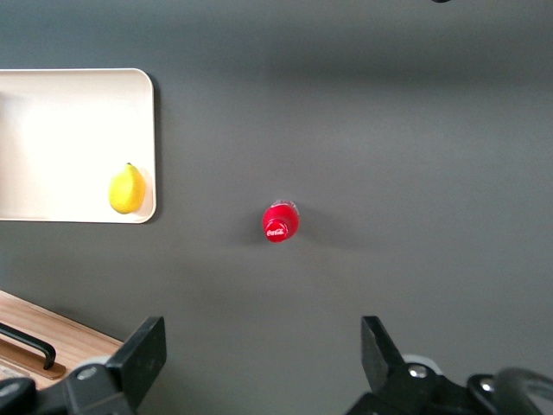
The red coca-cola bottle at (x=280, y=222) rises 18 centimetres from the tabletop.
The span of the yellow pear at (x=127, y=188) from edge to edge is 7 centimetres.
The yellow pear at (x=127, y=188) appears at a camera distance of 55 centimetres.
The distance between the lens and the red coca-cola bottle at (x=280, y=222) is 40 centimetres.
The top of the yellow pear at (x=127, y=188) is 4 centimetres above the tabletop.
